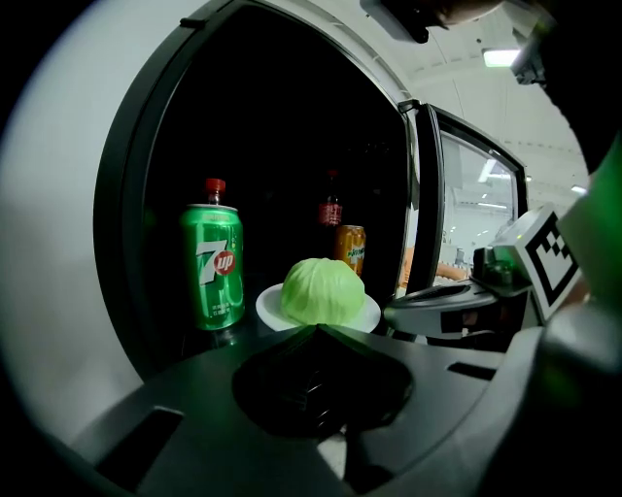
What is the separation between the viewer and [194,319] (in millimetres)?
103

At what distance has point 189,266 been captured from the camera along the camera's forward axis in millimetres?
95

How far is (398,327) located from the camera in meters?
0.133

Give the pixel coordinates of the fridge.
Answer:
(291,146)

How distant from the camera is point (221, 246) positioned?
4.26 inches

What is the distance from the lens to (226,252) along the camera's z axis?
0.113 m

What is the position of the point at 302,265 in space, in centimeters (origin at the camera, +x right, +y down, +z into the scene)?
(-1.0, 1.7, 15.1)

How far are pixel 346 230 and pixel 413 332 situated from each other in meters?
0.188

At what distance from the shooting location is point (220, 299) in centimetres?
11.1

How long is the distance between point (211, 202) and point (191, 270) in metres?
0.108

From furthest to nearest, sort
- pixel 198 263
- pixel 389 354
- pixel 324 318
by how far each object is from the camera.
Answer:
pixel 324 318, pixel 198 263, pixel 389 354

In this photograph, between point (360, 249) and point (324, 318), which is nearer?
point (324, 318)

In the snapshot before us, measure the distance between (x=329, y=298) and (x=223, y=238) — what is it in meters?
0.109

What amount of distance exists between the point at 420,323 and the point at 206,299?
19.7cm

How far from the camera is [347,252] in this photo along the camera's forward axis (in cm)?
25.7

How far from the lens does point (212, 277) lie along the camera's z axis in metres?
0.105

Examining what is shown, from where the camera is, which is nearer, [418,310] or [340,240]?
[418,310]

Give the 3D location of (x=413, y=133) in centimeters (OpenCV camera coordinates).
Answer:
(20.7, -23.7, 21.8)
